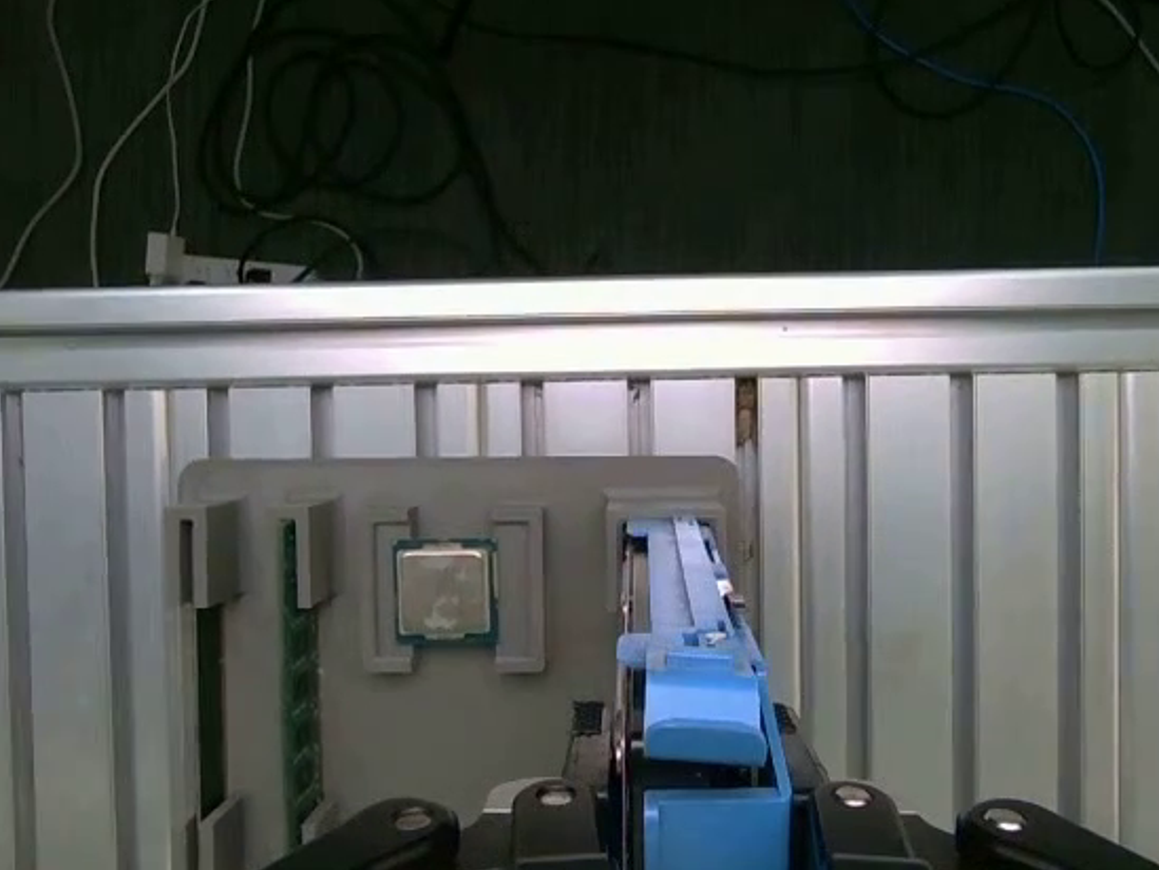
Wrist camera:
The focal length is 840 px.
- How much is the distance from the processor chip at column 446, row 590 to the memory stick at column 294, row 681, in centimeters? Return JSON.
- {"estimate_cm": 6.0}
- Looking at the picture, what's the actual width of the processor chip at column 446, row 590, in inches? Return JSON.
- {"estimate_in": 1.4}
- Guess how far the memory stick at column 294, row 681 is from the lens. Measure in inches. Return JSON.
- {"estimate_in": 11.3}
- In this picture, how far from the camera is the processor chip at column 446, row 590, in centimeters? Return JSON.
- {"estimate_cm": 29.4}
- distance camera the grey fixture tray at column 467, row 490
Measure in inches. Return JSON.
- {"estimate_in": 12.0}
